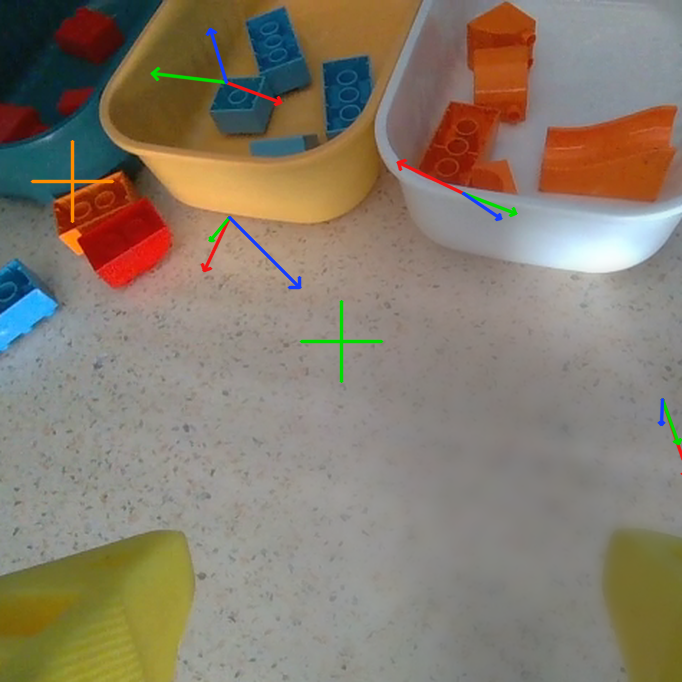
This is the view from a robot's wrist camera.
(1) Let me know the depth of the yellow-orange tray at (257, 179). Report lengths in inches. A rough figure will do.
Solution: 12 inches
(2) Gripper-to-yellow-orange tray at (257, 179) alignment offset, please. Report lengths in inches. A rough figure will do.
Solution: Left: 3 inches, then up: 1 inch
